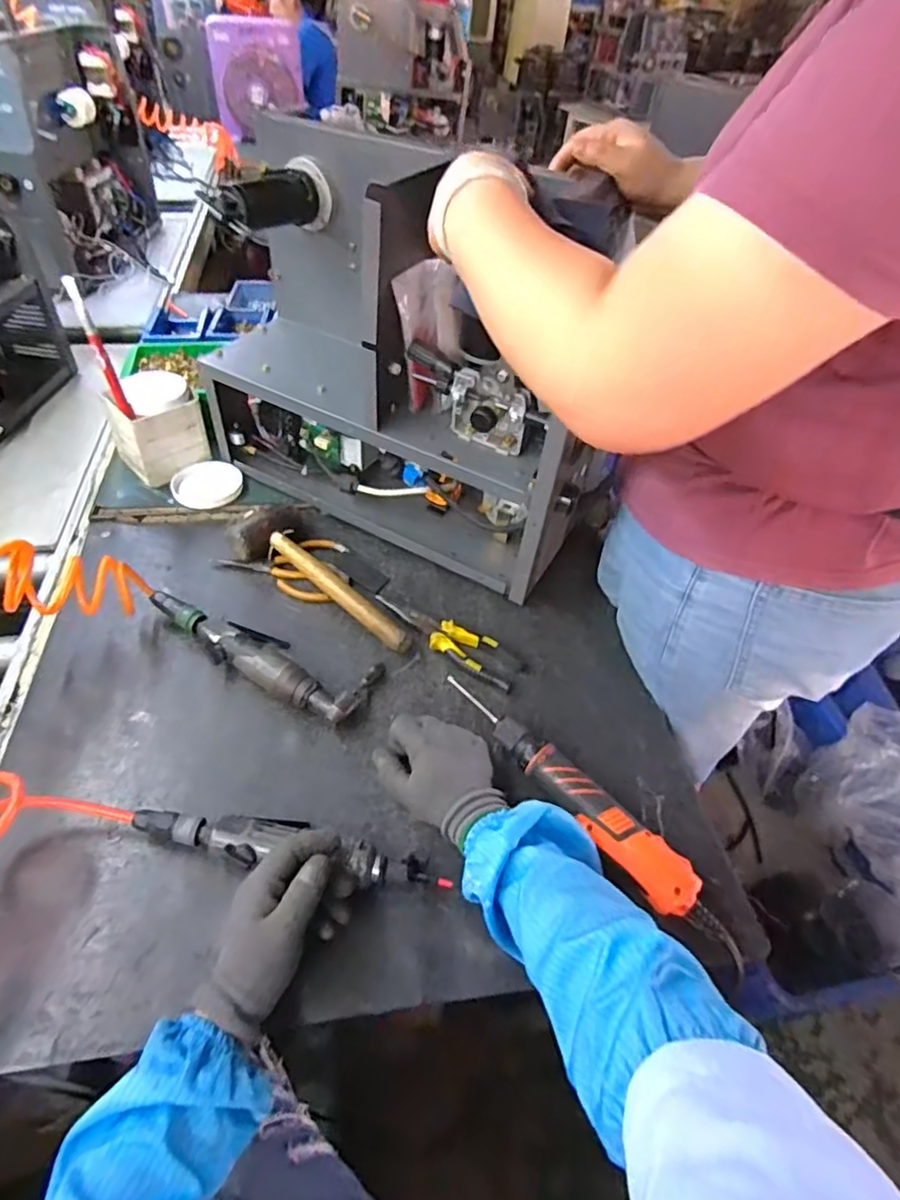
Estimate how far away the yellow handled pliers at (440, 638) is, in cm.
73.3
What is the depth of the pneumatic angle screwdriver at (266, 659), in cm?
70.7
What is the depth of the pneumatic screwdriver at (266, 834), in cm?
54.4
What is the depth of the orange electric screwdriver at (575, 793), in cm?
60.3
